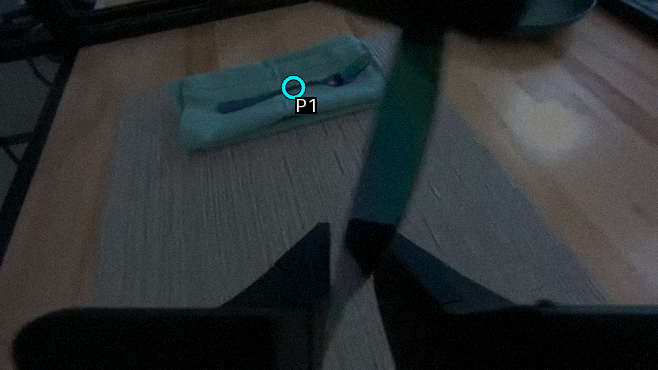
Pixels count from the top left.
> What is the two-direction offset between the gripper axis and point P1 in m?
Left 0.050 metres; up 0.027 metres.
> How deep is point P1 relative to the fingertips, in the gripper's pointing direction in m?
0.297 metres.
